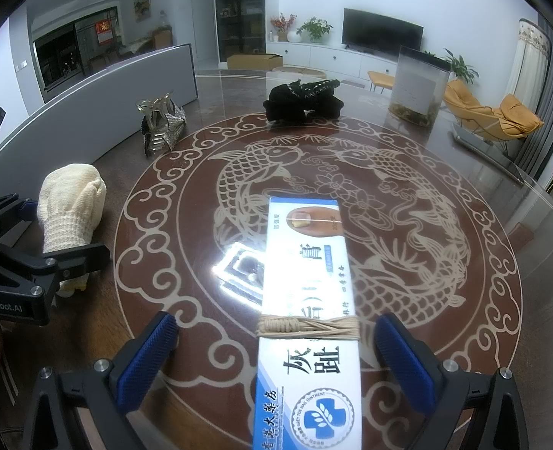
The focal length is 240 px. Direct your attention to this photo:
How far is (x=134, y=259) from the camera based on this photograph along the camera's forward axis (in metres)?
0.14

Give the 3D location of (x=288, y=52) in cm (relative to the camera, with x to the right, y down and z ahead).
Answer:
(15.3, -213.9, 232.5)

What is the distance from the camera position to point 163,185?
190mm

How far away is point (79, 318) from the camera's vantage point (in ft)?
0.35

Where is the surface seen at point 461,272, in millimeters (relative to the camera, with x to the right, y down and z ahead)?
(139, 31, 133)

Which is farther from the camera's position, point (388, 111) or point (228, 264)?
point (388, 111)

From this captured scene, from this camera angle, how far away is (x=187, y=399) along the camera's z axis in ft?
0.28

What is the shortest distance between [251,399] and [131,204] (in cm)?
17.6

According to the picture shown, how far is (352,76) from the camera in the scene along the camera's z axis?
2221mm

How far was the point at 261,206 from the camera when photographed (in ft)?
0.56

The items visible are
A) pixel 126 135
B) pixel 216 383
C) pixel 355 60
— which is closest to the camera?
pixel 216 383

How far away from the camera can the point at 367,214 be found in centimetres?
16.7

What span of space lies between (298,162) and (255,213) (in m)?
0.07

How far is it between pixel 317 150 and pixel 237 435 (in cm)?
23.5

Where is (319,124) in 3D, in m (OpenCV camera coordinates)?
(0.051, -0.124, 0.266)

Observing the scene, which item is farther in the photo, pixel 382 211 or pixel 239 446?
pixel 382 211

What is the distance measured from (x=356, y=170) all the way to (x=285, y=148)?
7.2cm

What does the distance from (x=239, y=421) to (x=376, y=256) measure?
0.12 metres

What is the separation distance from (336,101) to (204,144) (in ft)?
0.56

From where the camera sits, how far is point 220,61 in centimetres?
275.3

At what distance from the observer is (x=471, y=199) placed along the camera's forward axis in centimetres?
19.0

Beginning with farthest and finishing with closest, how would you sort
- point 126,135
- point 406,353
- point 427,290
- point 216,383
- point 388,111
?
point 388,111
point 126,135
point 427,290
point 216,383
point 406,353

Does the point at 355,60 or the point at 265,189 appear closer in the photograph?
the point at 265,189
